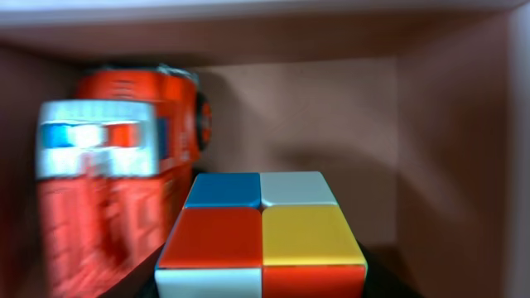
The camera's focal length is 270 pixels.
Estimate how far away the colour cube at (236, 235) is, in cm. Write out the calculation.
True size ~ 4.8 cm
Edge pixels: (170, 235), (353, 235)
Size in the image = 353 - 170 = 183 px
Distance = focal length * true size / size in the image = 270 * 4.8 / 183 = 7.1 cm
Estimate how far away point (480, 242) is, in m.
0.108
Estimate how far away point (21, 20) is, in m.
0.080
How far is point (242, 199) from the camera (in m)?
0.084
